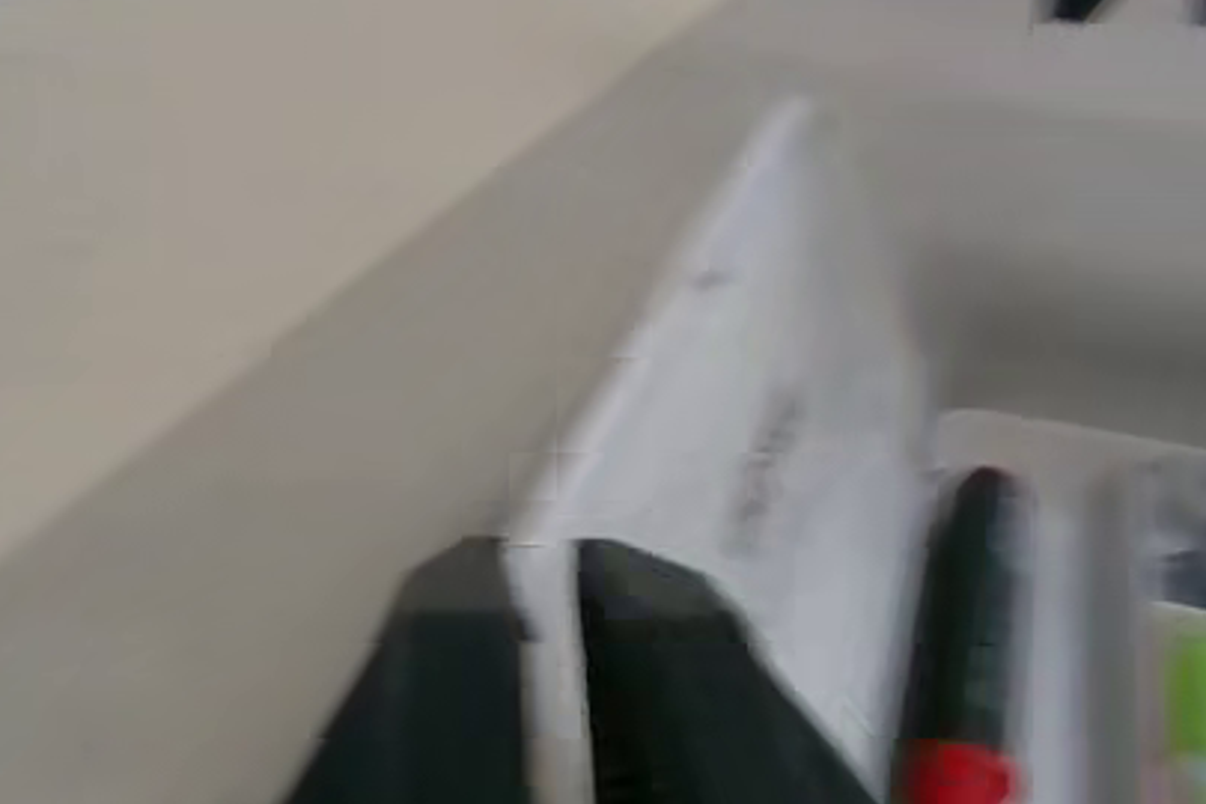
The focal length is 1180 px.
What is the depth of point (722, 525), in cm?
16.0
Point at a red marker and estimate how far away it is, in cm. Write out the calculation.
Position in the image: (960, 775)
Endpoints: (908, 697), (1009, 700)
Apparent size = sqrt((1009 - 908)^2 + (700 - 697)^2) = 101 px
True size: about 1.8 cm
Depth = focal length * true size / apparent size = 1180 * 1.8 / 101 = 21.0 cm
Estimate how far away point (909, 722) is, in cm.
21.5
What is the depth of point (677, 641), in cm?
7.5
